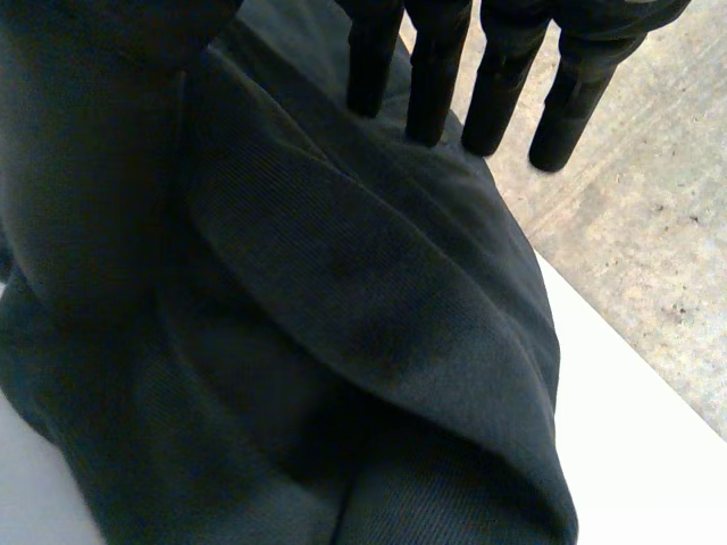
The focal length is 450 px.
estimated depth of the surface at (x=539, y=251): 672 millimeters
the surface at (x=673, y=157) depth value: 578 millimeters
the surface at (x=709, y=374) camera distance: 547 millimeters
far object the surface at (x=591, y=259) vs the surface at (x=721, y=372): the surface at (x=591, y=259)
real distance the surface at (x=673, y=157) to the surface at (x=539, y=251): 206 millimeters
